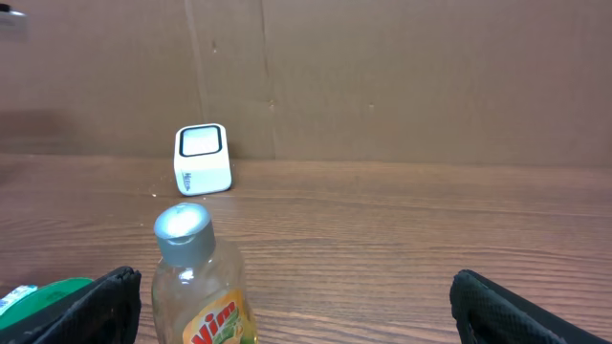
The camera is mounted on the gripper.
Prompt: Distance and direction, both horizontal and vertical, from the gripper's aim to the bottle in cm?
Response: Left by 5.8 cm, then down by 7.8 cm

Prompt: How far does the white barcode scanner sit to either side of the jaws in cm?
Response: Left by 16.8 cm

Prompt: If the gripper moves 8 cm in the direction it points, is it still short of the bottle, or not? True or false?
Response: False

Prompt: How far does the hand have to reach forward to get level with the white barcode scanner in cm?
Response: Approx. 39.1 cm

